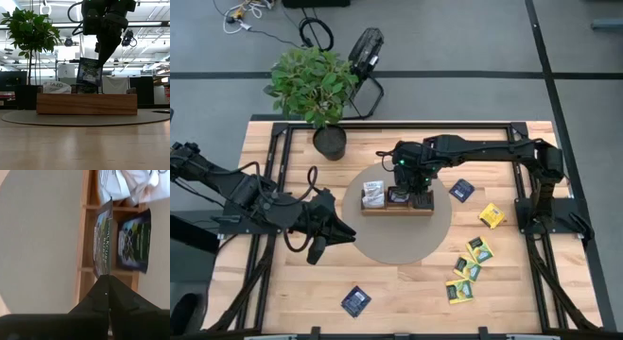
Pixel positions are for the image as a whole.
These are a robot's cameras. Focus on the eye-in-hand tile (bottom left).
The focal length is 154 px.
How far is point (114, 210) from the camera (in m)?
0.18
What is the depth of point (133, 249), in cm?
17.5
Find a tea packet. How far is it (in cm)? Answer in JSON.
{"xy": [102, 240], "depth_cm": 12.0}
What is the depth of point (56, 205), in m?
0.24
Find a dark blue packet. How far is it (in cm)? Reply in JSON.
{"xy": [134, 240], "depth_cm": 17.2}
